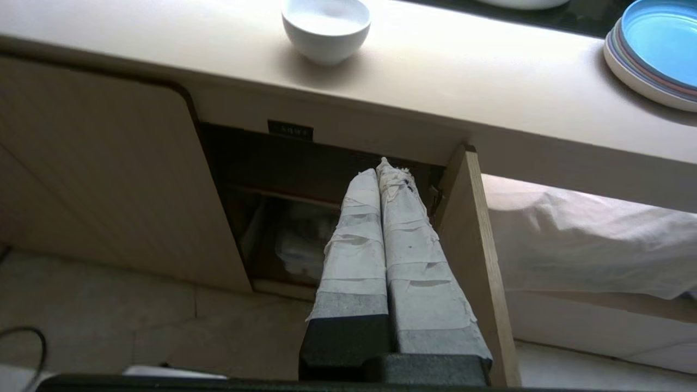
- Say which is nearer to the lens: the spot at pixel <265, 269> or the spot at pixel <581, 98>.
- the spot at pixel <581, 98>
- The spot at pixel <11, 173> and the spot at pixel <220, 354>: which is further from the camera?
- the spot at pixel <220, 354>
- In terms of depth, which comes first from the camera: the spot at pixel <194, 22> or the spot at pixel <225, 283>?
- the spot at pixel <194, 22>
- How much distance separates the camera from the spot at pixel <200, 138> in millimetres?
- 551 mm
- How far off is the spot at pixel <194, 22> from the spot at pixel <11, 173> in millimetres?
- 601 mm
